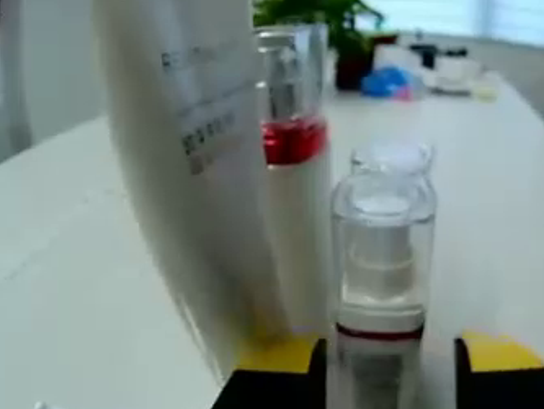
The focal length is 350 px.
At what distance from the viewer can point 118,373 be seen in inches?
7.34

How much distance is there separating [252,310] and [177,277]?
0.087 feet

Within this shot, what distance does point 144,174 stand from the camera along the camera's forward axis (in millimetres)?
67

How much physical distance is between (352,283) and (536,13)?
229.0 cm

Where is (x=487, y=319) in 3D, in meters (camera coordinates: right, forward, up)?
(0.132, 0.181, -0.077)

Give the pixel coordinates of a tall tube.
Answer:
[190, 116]

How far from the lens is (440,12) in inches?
66.48

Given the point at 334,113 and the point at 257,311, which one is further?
the point at 334,113

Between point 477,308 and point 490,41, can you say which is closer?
point 477,308

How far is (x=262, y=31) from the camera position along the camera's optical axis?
0.379 ft

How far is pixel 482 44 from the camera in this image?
1.65 m

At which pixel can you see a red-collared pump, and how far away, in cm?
(291, 141), 12.2 cm

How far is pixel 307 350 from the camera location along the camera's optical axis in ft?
0.32

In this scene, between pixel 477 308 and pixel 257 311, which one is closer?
pixel 257 311

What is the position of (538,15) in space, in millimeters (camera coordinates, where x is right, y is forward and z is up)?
(1497, 1386, 1163)

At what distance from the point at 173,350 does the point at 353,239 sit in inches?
6.46

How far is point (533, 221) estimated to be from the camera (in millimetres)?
261

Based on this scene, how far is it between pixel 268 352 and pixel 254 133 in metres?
0.06

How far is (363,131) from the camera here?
55.2 centimetres
